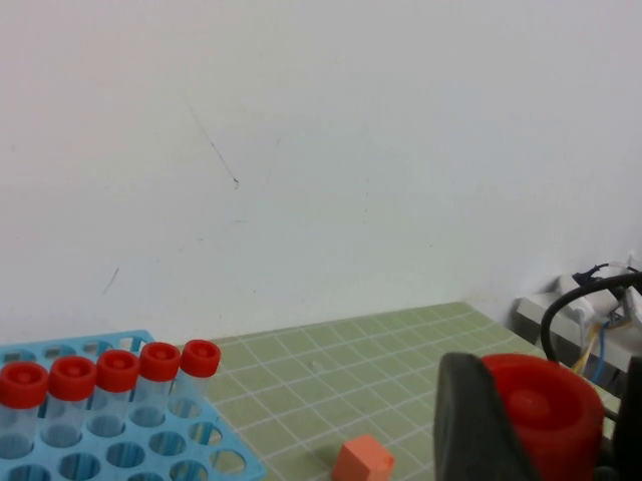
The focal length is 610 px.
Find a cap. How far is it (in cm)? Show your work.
Pixel: (23, 380)
Opposite edges: (24, 362), (24, 408)
Size in pixels = 408 - 362 = 46 px
Actual size ≈ 3.0 cm
Distance = focal length * actual size / size in pixels = 610 * 3.0 / 46 = 39.8 cm
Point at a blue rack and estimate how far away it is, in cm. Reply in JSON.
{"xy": [197, 448], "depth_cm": 45.4}
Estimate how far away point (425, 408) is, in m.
0.691
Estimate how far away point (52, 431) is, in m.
0.414
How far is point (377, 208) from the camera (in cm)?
77.6
